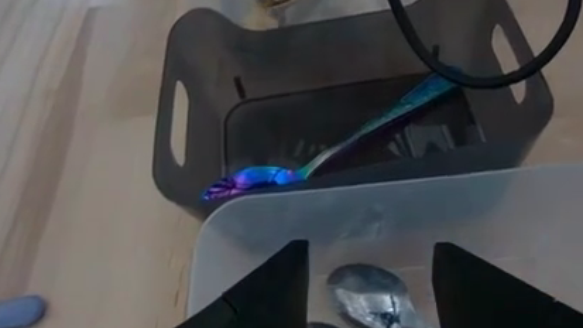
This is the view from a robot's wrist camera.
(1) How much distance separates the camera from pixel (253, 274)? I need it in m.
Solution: 0.085 metres
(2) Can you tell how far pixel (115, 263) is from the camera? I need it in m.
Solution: 0.301 metres
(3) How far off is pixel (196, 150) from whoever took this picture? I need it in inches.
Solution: 11.3 inches
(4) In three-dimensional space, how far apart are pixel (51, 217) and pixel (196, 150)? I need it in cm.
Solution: 12.6 centimetres
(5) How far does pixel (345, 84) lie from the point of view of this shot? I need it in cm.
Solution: 34.4 centimetres
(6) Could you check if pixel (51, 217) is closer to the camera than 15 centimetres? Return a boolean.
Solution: false
